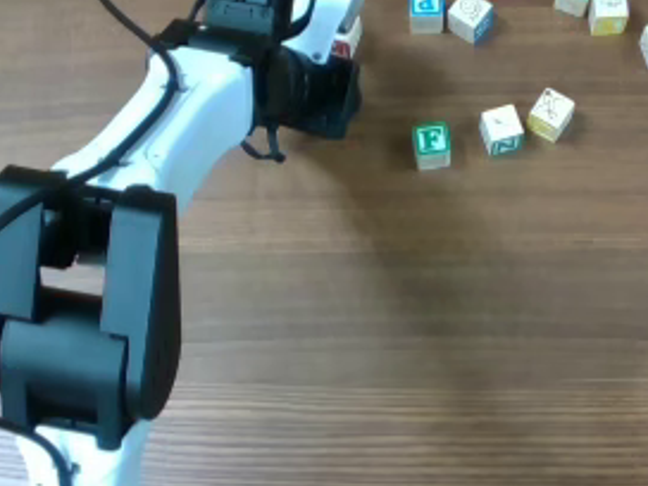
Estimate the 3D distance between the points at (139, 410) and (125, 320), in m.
0.049
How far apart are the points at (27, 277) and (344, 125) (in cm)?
38.7
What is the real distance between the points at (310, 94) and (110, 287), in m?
0.361
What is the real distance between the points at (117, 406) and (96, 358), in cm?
2.7
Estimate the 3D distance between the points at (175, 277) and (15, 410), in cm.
11.0
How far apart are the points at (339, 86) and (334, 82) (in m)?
0.006
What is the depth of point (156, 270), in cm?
54.3
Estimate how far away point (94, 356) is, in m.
0.557
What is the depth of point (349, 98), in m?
0.878
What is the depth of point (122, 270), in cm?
54.5
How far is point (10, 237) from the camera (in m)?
0.549
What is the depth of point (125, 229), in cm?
54.1
